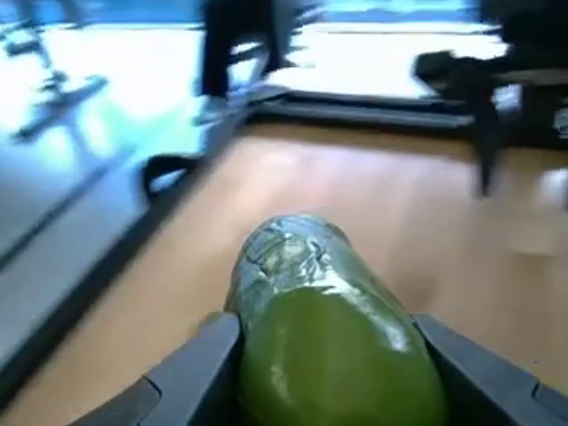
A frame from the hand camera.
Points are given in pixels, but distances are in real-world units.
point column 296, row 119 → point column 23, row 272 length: 1.56 m.
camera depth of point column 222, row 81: 2.68 m.
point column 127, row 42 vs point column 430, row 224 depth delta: 3.28 m.
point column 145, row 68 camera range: 3.42 m.
